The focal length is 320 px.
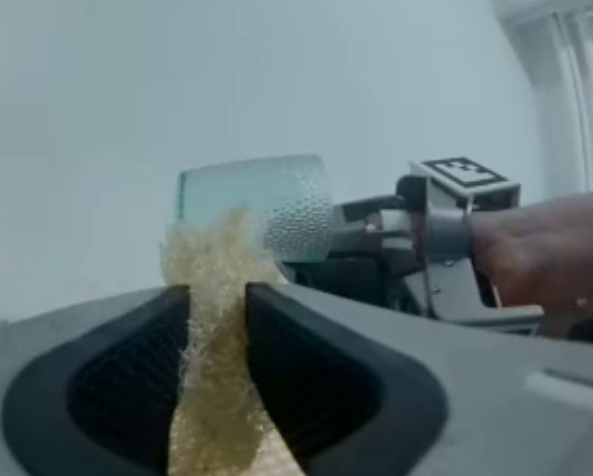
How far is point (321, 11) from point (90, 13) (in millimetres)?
741

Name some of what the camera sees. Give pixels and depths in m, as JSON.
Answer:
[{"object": "scrubber", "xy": [222, 340], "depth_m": 0.122}]

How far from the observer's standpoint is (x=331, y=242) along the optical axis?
225 mm

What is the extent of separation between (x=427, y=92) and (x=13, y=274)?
1539mm

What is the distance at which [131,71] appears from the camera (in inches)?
23.54

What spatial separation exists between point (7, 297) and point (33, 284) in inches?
2.48

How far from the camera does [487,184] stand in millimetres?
233

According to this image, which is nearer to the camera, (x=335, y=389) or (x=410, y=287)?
(x=335, y=389)

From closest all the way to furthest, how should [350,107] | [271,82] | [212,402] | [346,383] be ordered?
[346,383]
[212,402]
[271,82]
[350,107]

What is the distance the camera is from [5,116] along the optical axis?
455mm

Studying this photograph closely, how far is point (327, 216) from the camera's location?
22.3 centimetres

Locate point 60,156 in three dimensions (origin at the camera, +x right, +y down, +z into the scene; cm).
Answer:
(-49.0, -14.4, 54.4)

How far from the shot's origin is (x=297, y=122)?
2.917 ft

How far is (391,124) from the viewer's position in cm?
113.7

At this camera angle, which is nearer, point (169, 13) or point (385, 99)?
point (169, 13)

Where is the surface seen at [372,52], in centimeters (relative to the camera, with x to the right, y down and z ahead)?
(30.7, -65.6, 105.7)

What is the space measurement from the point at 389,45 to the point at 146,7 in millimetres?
935

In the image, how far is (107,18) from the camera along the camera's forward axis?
53.6 cm
